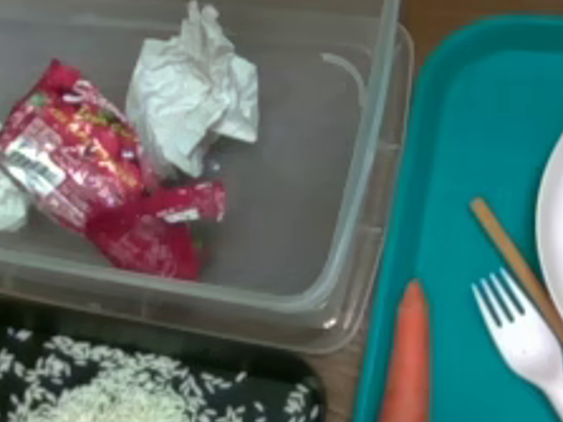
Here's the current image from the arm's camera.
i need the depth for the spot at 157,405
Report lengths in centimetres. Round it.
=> 42 centimetres
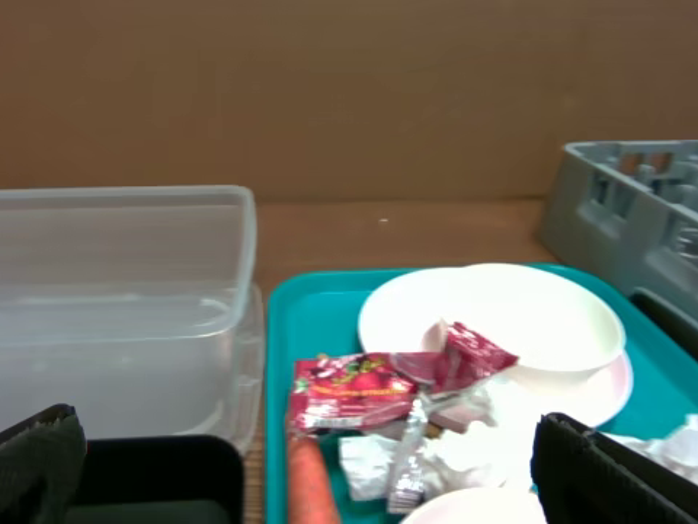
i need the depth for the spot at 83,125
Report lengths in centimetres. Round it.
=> 54 centimetres
